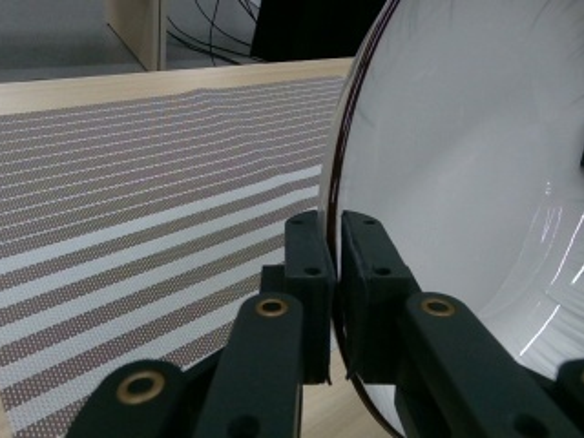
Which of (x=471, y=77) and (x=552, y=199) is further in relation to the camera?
(x=552, y=199)

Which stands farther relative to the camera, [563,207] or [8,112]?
[8,112]

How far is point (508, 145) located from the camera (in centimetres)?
17.5

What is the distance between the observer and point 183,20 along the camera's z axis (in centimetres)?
209.0

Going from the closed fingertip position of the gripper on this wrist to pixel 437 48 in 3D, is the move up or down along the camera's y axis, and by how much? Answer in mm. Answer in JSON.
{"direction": "up", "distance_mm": 64}

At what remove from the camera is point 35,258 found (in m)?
0.24

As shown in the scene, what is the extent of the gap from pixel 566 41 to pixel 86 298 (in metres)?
0.27

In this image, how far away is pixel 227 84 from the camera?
1.505 feet

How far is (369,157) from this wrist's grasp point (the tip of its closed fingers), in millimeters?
39

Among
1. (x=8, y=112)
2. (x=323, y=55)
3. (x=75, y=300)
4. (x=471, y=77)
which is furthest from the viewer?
(x=323, y=55)

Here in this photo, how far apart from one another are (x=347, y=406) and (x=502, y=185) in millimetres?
146

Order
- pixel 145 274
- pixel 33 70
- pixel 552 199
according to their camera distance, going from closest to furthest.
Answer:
pixel 552 199, pixel 145 274, pixel 33 70

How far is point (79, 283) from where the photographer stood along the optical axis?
238 millimetres

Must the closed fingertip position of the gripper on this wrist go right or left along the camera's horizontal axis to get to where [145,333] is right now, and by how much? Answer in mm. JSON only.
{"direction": "left", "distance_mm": 95}

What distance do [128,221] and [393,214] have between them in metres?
0.20

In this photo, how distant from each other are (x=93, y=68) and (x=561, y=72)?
1916mm

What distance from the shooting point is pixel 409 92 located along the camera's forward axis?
134mm

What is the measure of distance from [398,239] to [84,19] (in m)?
2.39

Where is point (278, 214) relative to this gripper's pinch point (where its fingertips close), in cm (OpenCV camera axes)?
(-2.3, -1.1, 21.0)

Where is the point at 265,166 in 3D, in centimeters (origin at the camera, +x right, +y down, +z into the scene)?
(-2.4, -4.8, 36.3)

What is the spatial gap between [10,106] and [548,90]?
0.39 meters

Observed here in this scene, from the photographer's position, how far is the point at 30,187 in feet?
0.92

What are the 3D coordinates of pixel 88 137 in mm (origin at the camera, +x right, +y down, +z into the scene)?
(-171, -68, 334)

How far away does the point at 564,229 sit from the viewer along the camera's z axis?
0.19 meters

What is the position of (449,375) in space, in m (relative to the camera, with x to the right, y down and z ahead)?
(0.022, 0.022, 0.054)

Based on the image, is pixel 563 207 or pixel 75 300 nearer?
pixel 563 207

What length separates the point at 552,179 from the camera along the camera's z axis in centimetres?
18.7
